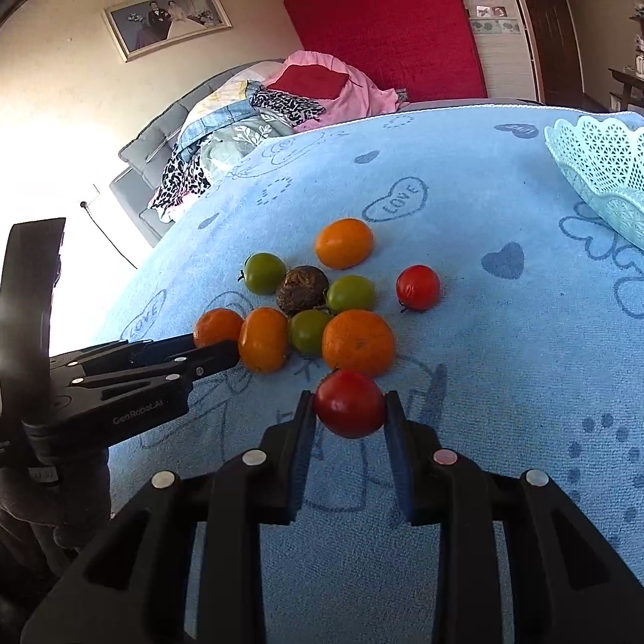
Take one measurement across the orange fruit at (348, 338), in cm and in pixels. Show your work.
Actual size ~ 3.9 cm
Edges: (323, 333), (395, 349)
Size in pixels = sqrt((395 - 323)**2 + (349 - 333)**2) = 74 px
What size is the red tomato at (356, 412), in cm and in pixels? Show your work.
Actual size ~ 2.8 cm
Edges: (327, 376), (372, 432)
Size in pixels = sqrt((372 - 327)**2 + (432 - 376)**2) = 72 px
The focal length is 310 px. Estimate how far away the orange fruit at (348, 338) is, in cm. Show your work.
Distance = focal length * actual size / size in pixels = 310 * 3.9 / 74 = 16.3 cm
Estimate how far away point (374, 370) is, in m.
0.157
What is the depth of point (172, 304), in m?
0.288
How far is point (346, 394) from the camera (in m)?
0.109
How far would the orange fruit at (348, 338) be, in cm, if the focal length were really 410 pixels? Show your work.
Distance = focal length * actual size / size in pixels = 410 * 3.9 / 74 = 21.6 cm
